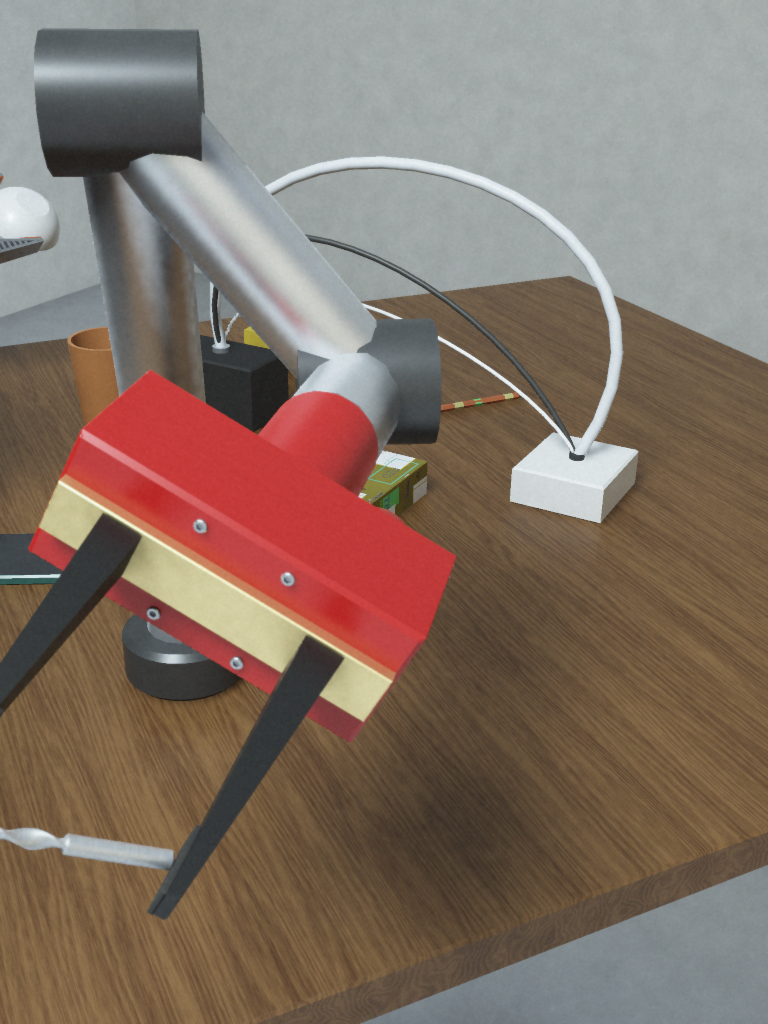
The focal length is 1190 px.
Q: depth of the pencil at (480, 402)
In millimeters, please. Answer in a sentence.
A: It's about 1213 mm away.
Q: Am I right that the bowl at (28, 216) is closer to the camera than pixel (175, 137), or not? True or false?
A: false
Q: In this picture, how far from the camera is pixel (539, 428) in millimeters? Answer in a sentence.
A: The camera is 1165 mm from pixel (539, 428).
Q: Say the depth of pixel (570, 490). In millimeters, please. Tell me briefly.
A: About 980 mm from the camera.
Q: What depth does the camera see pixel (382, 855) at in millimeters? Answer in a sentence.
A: It's about 631 mm away.
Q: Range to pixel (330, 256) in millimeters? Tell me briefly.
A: Around 4272 mm.
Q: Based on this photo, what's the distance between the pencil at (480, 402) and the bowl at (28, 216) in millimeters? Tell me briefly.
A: roughly 498 mm
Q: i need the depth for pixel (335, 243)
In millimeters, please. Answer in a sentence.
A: The camera is 1031 mm from pixel (335, 243).
